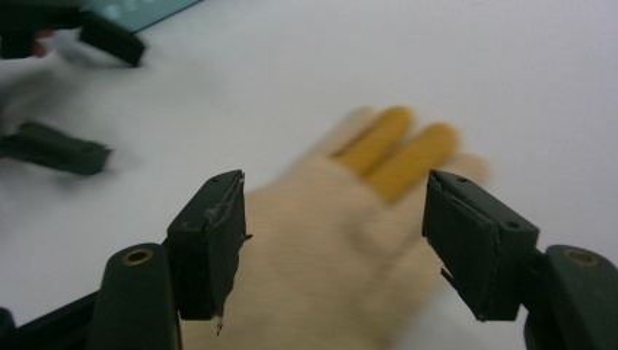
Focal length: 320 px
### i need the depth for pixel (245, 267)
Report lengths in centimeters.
Depth: 14.7 centimetres.

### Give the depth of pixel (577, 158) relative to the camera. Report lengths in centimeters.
It's roughly 17.2 centimetres from the lens.

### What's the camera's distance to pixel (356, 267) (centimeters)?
The depth is 14.4 centimetres.

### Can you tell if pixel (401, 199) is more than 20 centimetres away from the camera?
No.

